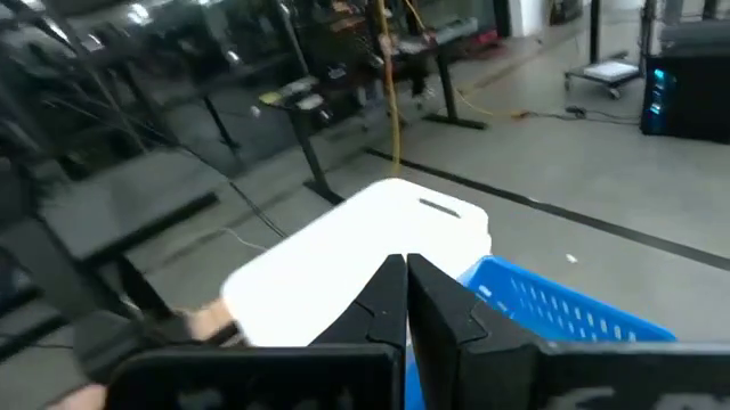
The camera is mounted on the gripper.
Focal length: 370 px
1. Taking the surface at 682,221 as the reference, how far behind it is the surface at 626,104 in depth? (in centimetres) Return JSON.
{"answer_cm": 108}
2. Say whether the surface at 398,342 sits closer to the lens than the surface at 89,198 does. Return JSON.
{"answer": true}
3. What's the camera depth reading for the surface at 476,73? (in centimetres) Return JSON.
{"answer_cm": 436}
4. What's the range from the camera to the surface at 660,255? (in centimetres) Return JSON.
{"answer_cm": 160}
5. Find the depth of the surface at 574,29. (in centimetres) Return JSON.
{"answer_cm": 486}
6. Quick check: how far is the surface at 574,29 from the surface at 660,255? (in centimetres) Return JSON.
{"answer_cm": 437}
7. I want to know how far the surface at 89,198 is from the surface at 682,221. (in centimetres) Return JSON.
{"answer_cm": 237}
